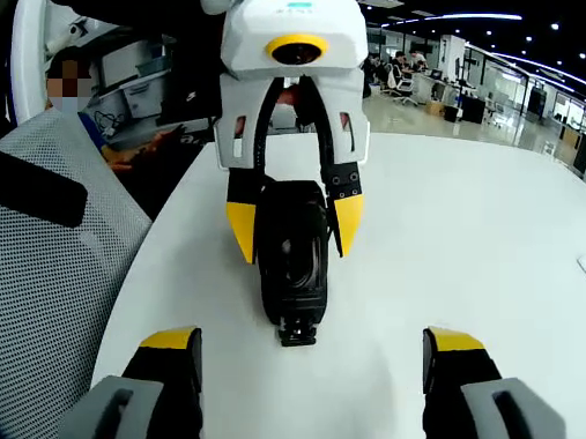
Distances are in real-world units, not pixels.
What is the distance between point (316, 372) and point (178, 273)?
15.3 cm

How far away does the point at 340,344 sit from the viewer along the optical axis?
0.156m

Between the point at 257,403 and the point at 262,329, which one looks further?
the point at 262,329

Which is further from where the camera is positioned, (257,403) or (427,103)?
(427,103)

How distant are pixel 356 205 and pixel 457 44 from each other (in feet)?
19.502

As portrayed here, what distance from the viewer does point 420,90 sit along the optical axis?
12.243 ft

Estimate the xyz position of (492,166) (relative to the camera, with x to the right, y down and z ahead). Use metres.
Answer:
(0.430, -0.113, 0.391)

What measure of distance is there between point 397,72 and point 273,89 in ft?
17.322

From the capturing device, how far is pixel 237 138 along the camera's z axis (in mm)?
146

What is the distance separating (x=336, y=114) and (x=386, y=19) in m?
6.101

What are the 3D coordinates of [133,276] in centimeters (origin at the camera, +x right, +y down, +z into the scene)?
(-16.3, 5.8, 20.7)

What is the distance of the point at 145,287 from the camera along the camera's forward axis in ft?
0.649

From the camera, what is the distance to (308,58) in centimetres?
9.4

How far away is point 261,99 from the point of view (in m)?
0.136

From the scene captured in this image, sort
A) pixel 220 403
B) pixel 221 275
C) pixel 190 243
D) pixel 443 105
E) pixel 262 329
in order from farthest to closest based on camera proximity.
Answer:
1. pixel 443 105
2. pixel 190 243
3. pixel 221 275
4. pixel 262 329
5. pixel 220 403

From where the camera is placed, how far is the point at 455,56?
11.307 feet

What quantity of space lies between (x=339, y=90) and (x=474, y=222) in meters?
0.250

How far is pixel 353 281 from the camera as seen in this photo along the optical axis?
201mm

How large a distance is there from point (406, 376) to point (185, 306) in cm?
17.9

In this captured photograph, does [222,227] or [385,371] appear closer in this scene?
[385,371]

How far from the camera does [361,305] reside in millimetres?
181

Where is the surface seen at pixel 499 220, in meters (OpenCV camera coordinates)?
(0.288, 0.002, 0.253)

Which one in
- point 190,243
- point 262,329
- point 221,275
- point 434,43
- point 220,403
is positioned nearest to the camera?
point 220,403
